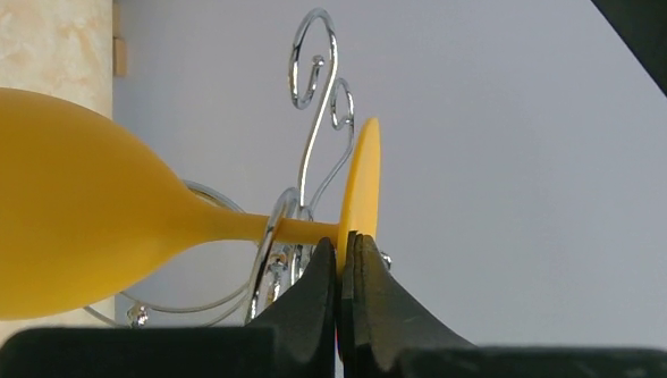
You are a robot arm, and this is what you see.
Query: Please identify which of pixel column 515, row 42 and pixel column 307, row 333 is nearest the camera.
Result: pixel column 307, row 333
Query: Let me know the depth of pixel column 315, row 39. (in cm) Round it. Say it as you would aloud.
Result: sixty-eight centimetres
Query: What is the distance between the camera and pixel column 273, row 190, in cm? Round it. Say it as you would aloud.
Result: seventy-one centimetres
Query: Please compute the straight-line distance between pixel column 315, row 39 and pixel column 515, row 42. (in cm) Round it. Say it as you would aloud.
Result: twenty-seven centimetres
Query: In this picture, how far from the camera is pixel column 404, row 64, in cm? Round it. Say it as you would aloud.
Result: sixty-seven centimetres
